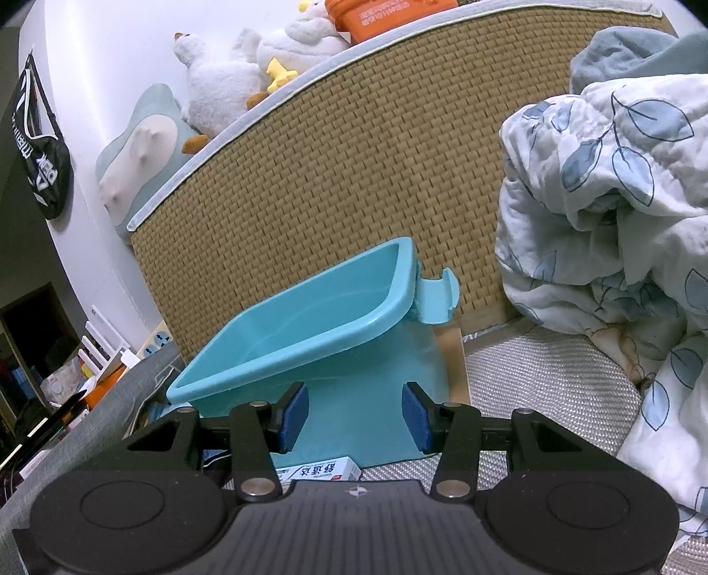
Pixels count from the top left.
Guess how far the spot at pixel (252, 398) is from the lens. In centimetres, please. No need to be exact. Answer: 26 cm
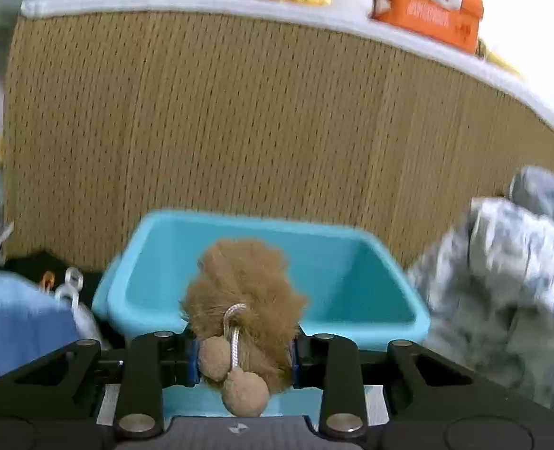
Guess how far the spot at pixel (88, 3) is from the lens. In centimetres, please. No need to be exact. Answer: 36 cm
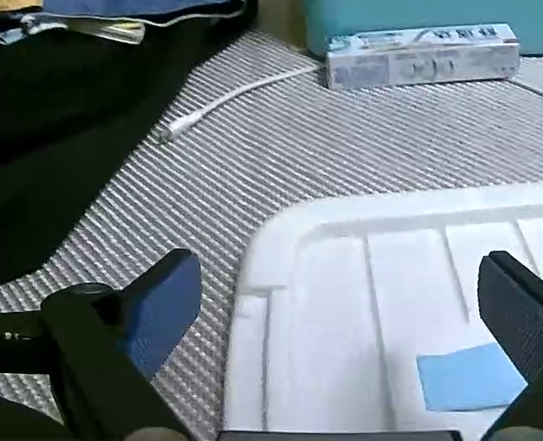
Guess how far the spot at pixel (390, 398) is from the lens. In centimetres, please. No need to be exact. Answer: 20 cm
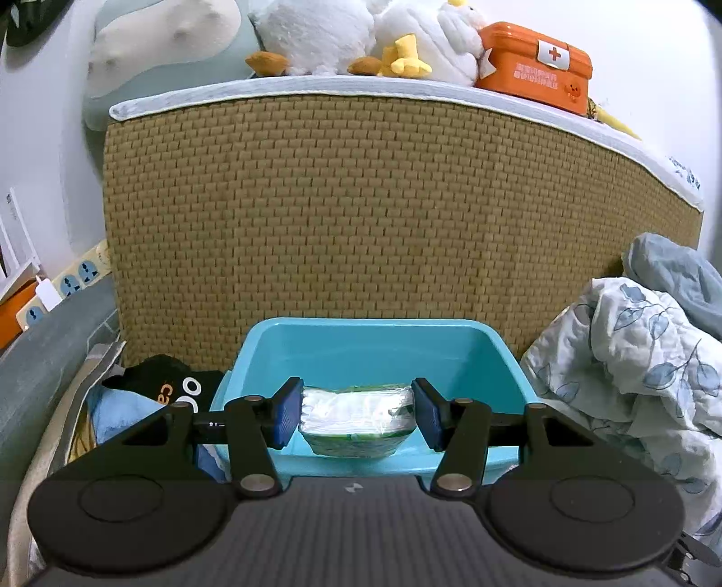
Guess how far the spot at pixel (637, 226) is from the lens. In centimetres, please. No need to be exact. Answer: 44 cm
